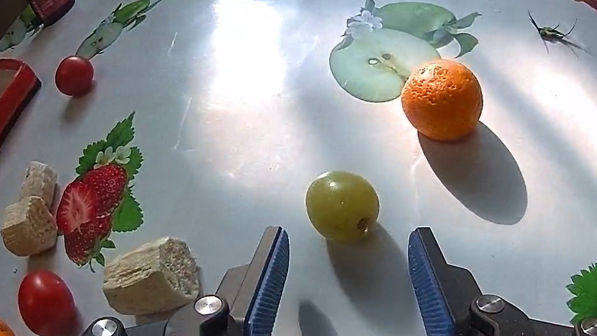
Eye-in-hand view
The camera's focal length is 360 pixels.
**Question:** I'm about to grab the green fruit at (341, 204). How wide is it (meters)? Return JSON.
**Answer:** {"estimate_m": 0.027}

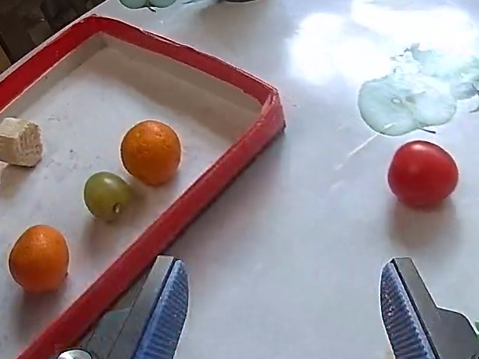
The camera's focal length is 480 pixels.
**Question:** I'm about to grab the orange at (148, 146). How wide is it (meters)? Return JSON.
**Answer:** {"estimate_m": 0.035}

